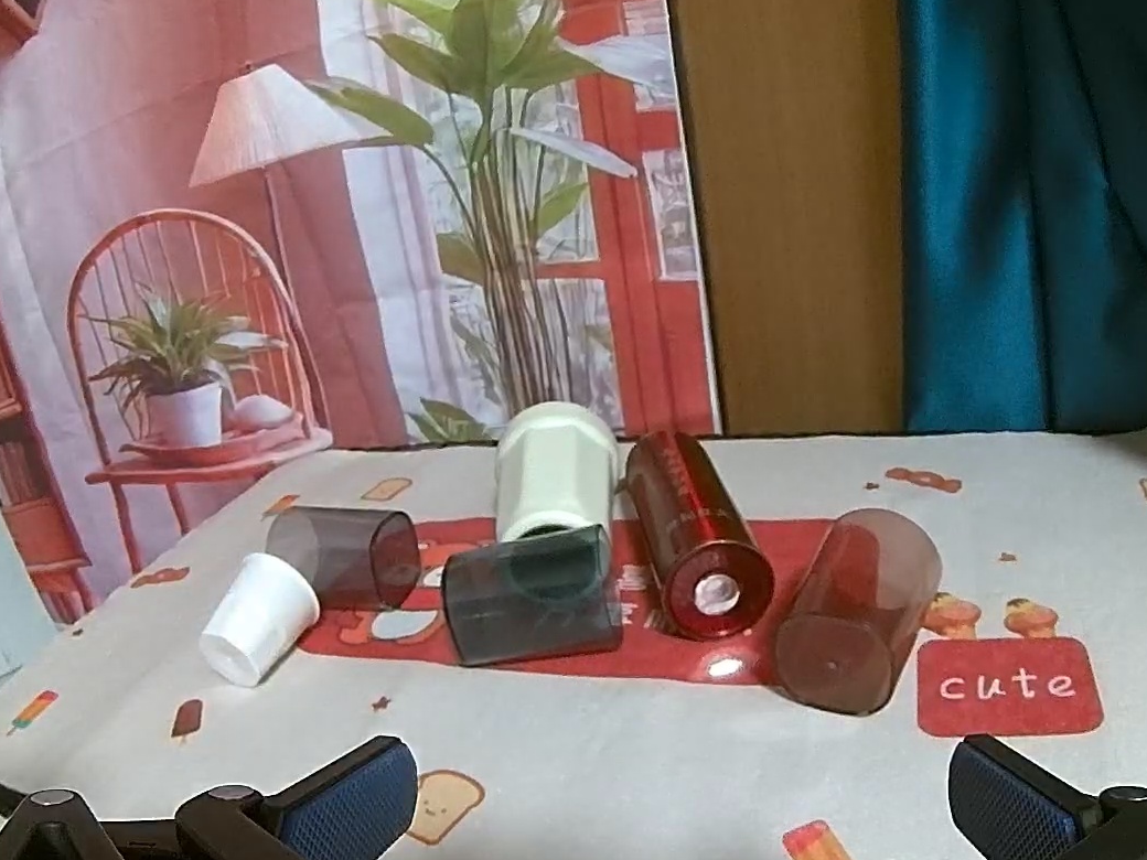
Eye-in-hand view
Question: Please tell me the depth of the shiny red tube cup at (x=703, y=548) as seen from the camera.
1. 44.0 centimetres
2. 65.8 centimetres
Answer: 1

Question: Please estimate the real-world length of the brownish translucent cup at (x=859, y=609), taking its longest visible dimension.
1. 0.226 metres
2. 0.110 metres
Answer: 2

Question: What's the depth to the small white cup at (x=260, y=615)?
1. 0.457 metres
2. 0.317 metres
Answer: 1

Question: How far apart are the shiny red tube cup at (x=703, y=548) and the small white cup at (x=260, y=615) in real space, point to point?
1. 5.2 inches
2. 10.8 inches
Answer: 2

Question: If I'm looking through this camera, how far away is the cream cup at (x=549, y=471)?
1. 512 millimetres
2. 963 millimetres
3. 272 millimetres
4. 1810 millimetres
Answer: 1

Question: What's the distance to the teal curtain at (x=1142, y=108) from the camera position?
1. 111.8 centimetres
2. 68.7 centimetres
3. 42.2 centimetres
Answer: 3

